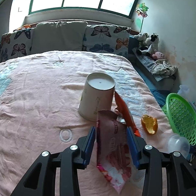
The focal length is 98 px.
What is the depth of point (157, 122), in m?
0.22
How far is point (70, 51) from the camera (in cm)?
39.0
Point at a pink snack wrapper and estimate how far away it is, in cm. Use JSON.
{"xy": [113, 144], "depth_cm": 12.8}
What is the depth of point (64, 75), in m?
0.27
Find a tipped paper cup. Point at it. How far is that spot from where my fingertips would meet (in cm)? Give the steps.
Where the fingertips would meet: pixel (110, 130), depth: about 13.1 cm
Tipped paper cup: pixel (97, 96), depth: about 15.9 cm
Ahead = object depth - fingertip depth = 15.9 - 13.1 = 2.8 cm
Right of the fingertips: about -2.1 cm
Down from the fingertips: about -4.8 cm
Distance = sqrt(ahead^2 + right^2 + down^2) = sqrt(2.8^2 + (-2.1)^2 + (-4.8)^2) = 5.9 cm
